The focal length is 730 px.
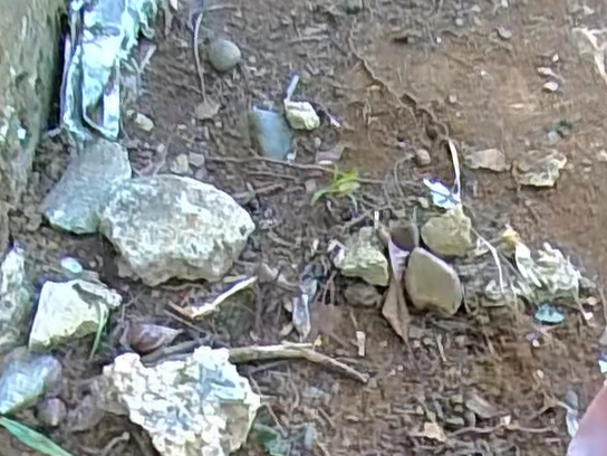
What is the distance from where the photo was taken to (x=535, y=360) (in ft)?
1.833

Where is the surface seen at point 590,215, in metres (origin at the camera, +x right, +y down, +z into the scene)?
(0.255, -0.011, 0.644)

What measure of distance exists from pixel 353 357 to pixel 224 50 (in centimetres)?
38.7

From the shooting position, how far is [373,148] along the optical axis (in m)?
0.705

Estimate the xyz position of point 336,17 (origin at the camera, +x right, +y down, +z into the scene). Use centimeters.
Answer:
(3.8, -24.1, 83.4)

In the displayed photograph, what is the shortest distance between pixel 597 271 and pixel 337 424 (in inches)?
10.13

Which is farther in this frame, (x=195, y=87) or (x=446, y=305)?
(x=195, y=87)

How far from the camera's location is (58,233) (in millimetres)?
607

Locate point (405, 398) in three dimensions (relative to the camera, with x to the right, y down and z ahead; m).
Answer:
(0.077, 0.128, 0.545)

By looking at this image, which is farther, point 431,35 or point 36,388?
point 431,35

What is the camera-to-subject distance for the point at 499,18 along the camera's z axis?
2.735 ft

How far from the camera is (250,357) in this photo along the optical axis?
0.560 m

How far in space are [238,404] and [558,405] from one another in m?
0.237

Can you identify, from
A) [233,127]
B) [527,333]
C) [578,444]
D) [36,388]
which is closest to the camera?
[578,444]

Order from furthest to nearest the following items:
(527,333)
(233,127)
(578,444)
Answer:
(233,127) → (527,333) → (578,444)

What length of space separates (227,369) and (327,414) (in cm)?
8.6

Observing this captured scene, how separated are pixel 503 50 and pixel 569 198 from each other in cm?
21.8

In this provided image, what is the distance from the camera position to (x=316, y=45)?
80.5 cm

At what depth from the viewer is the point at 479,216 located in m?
0.643

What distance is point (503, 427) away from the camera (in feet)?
1.737

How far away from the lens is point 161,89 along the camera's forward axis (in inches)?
30.22

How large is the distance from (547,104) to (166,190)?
1.278ft
